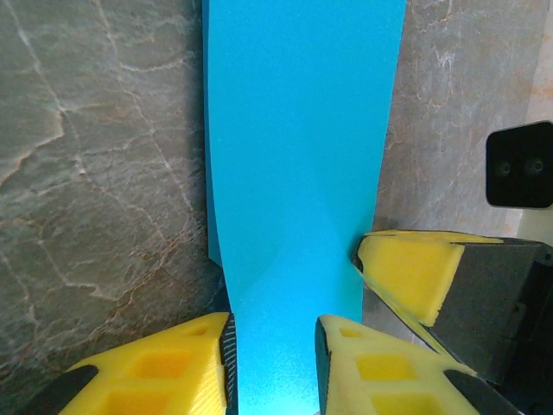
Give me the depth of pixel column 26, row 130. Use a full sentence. The camera sees pixel column 26, row 130 at a depth of 59 mm.
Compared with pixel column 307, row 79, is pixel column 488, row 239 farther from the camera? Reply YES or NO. YES.
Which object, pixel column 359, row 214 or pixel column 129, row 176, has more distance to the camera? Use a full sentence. Measured from the camera, the farther of pixel column 359, row 214 and pixel column 129, row 176 is pixel column 359, row 214.
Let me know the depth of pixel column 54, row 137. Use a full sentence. The distance from the camera to pixel column 54, row 137 is 62 mm.
